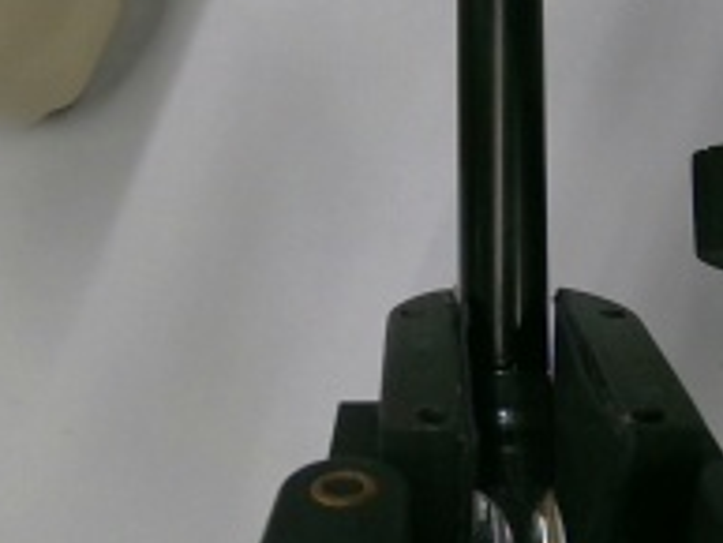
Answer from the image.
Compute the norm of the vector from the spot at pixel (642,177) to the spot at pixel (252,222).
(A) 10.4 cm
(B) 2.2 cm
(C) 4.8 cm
A
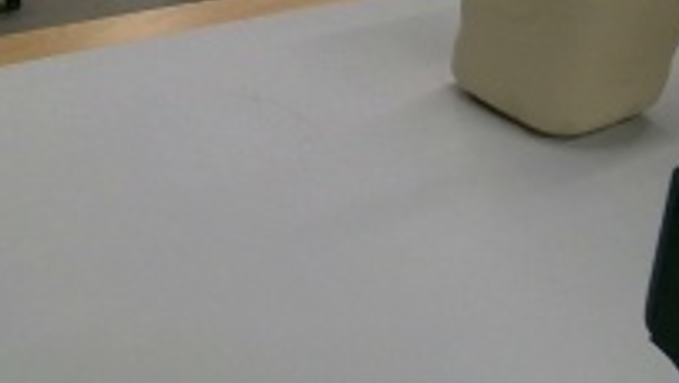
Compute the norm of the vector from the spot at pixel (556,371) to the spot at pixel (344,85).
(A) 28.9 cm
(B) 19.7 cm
B
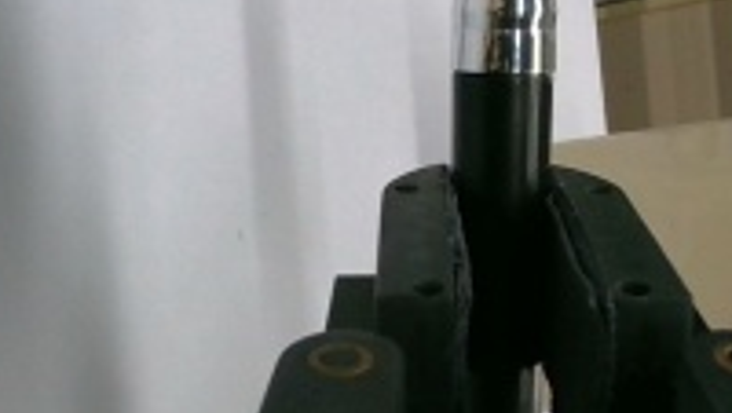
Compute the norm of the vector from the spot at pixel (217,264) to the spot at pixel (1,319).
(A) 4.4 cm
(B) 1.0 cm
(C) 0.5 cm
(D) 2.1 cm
A
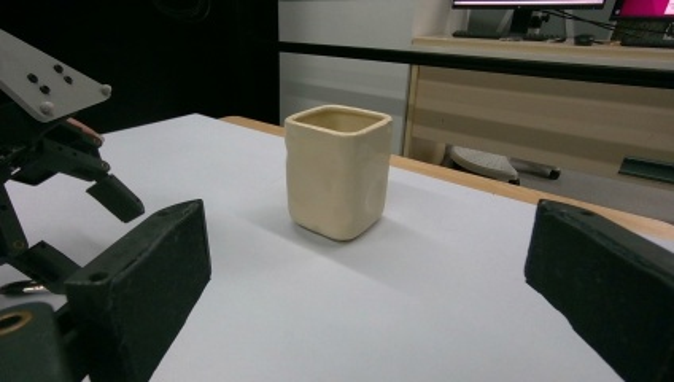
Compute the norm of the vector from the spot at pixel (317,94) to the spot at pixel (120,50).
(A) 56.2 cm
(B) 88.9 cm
B
